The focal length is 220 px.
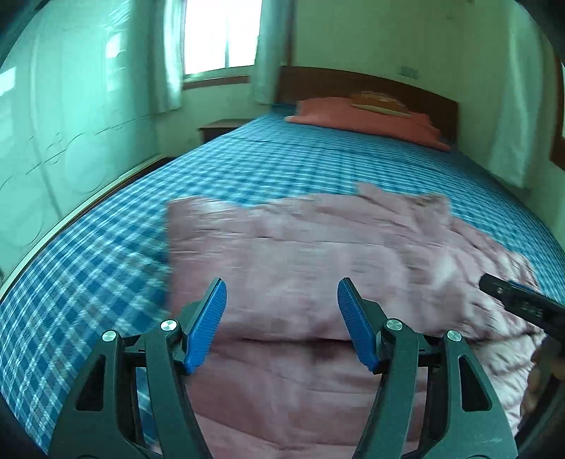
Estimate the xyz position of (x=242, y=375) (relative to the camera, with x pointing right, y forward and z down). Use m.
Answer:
(-0.027, 0.123, 0.098)

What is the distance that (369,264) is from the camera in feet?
0.676

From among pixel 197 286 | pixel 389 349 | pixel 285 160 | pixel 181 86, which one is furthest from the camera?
pixel 181 86

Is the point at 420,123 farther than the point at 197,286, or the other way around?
the point at 420,123

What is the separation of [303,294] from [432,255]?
0.167 meters

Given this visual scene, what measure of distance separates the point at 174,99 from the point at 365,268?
7.212 ft

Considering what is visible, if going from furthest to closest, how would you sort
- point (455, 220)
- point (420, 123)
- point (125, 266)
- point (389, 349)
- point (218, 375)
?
point (420, 123) → point (455, 220) → point (125, 266) → point (218, 375) → point (389, 349)

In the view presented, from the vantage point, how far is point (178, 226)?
21.8 centimetres

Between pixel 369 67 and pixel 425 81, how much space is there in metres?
0.472

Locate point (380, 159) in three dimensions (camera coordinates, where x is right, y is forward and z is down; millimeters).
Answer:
(309, 611, -223)

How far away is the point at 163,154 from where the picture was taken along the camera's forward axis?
207.2 cm

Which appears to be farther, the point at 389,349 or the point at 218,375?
the point at 218,375

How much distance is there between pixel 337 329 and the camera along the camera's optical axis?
0.480 feet

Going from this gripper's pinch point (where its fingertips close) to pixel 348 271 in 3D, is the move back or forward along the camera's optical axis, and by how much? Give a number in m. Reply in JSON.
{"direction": "forward", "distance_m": 0.066}

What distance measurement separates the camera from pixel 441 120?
118.9 cm

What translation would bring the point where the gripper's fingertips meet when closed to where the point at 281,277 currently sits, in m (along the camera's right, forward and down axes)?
(0.000, 0.053, 0.005)

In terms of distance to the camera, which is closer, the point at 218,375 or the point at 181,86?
the point at 218,375

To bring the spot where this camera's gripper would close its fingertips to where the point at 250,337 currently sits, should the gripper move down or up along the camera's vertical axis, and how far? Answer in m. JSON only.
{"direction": "down", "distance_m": 0.041}

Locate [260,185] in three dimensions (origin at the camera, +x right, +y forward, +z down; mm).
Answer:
(-41, 415, -87)

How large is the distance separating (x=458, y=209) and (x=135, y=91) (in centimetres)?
245.0

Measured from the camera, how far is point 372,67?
3.983ft

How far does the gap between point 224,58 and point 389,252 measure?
2.152 meters

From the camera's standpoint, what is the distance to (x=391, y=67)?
1163 mm

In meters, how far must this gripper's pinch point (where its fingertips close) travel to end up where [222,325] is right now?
0.053

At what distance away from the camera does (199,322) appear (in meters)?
0.077

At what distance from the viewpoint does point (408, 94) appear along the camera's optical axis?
1.195m

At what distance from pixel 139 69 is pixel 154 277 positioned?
232.0cm
